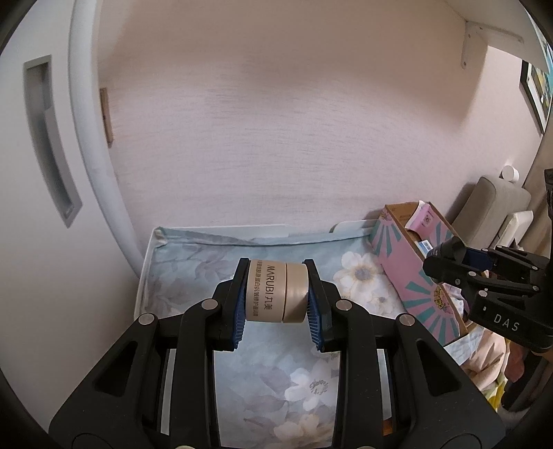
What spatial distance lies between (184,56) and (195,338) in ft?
0.894

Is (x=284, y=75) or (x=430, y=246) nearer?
(x=284, y=75)

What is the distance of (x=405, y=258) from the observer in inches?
14.34

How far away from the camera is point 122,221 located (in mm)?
291

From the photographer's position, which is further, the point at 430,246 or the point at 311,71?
the point at 430,246

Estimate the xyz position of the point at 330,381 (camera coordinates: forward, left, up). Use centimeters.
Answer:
(25.7, -8.9, -24.4)

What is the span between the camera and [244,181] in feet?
1.046

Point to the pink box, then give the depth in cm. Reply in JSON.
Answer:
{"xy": [397, 262], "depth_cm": 38.7}

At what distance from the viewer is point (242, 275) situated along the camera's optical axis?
0.103 m

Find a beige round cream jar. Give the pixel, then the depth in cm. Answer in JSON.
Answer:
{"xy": [276, 292], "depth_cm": 9.9}

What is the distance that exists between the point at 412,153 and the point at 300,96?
26.8 cm

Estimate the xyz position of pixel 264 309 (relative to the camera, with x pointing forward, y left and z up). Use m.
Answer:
(0.099, 0.004, -0.041)

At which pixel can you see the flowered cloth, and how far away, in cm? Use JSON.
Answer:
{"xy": [276, 372], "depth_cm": 26.5}

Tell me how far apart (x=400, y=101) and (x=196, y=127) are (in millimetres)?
322

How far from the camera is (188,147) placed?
0.852 feet

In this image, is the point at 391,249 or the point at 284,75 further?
the point at 391,249

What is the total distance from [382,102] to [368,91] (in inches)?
1.38

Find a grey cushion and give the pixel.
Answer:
(490, 204)

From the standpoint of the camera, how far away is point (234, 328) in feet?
0.234

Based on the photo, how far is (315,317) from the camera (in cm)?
8.2

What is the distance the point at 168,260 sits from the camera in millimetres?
379
